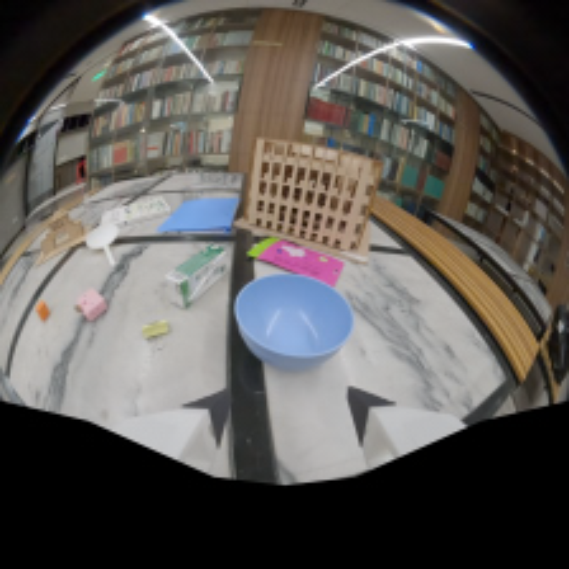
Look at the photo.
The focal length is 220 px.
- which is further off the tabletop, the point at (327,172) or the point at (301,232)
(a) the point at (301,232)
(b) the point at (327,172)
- (b) the point at (327,172)
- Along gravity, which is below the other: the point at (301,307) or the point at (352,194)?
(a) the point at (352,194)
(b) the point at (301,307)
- (b) the point at (301,307)
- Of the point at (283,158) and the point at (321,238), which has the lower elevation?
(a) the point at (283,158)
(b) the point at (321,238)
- (b) the point at (321,238)
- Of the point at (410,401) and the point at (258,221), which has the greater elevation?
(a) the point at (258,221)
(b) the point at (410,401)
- (a) the point at (258,221)
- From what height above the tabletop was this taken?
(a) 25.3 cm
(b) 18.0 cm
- (a) 25.3 cm
